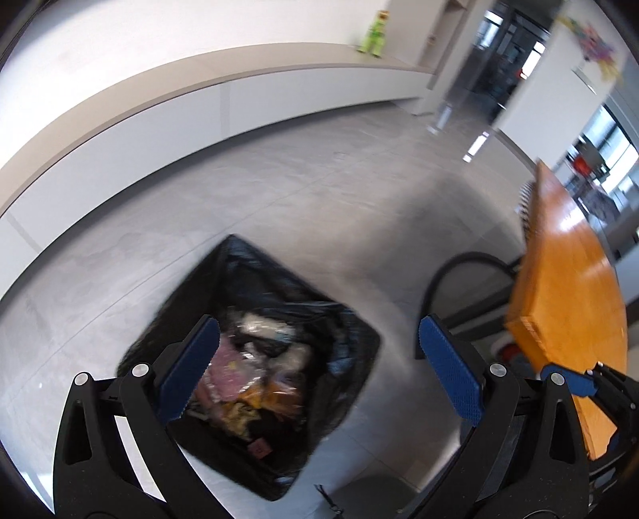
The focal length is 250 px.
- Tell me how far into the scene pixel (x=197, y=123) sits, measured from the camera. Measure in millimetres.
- ~492 mm
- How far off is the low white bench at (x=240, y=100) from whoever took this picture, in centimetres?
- ~52.7 cm
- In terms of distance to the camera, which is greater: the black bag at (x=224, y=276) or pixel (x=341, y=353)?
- the black bag at (x=224, y=276)
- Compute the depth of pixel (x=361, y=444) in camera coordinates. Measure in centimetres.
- ~44.9 cm
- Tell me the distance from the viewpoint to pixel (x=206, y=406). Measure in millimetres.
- ~378 mm
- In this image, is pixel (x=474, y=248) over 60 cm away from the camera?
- yep
